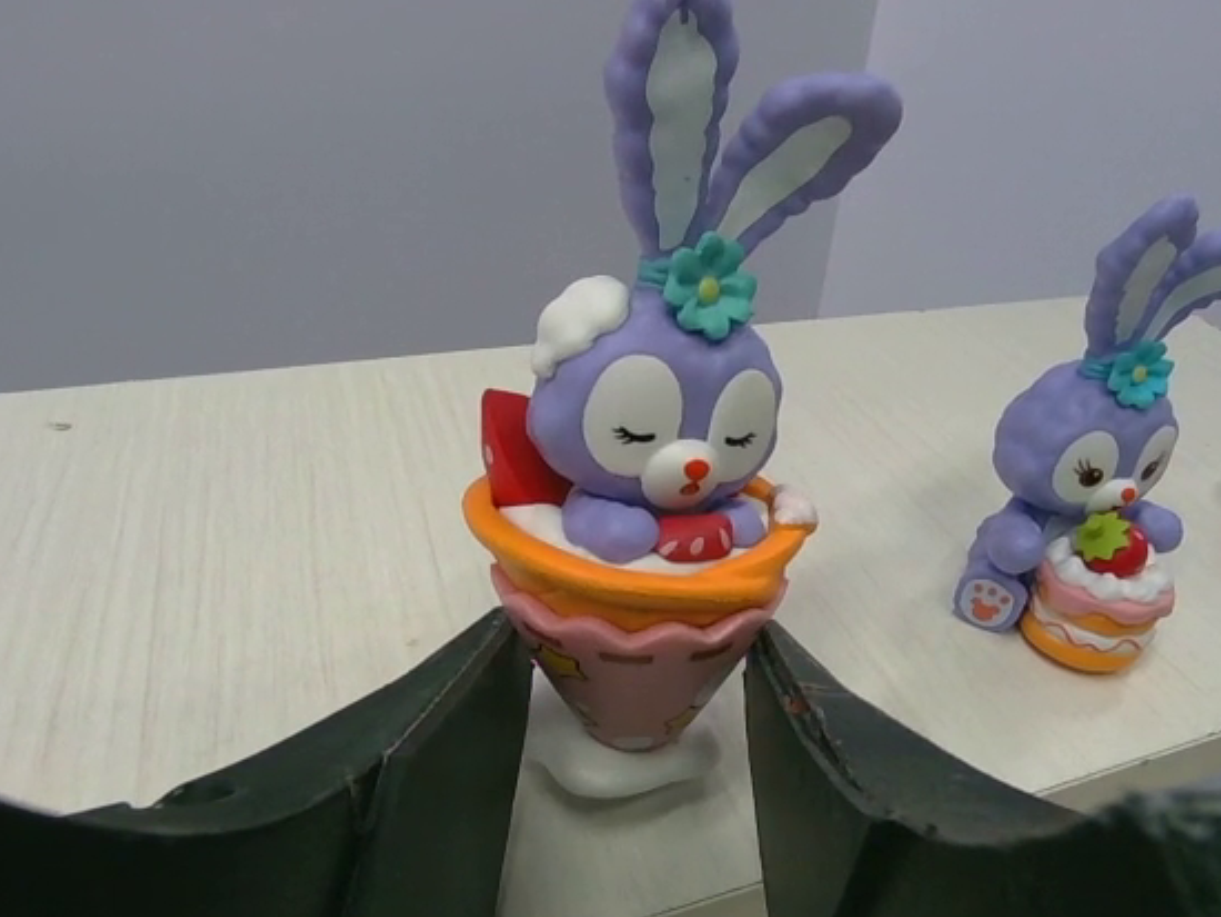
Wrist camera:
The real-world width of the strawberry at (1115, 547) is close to 1.3 cm.
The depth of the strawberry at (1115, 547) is 16.6 cm.
